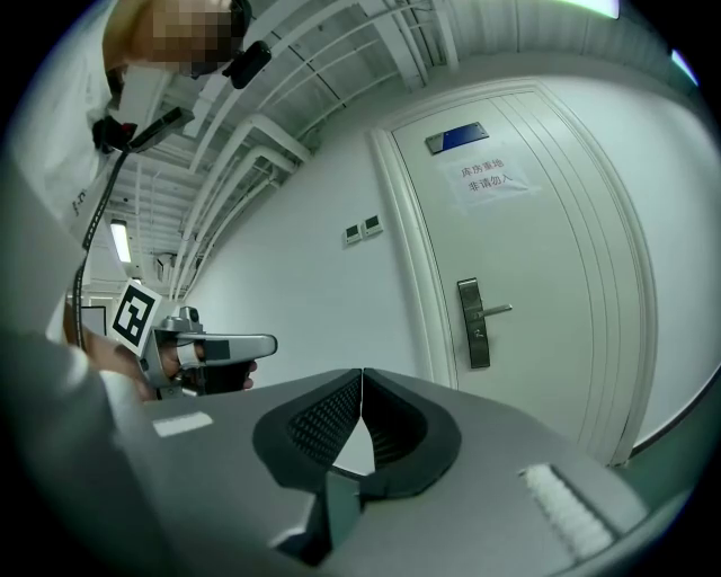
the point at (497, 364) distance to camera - 49.9 cm
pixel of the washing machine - not found
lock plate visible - yes
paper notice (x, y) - (492, 179)
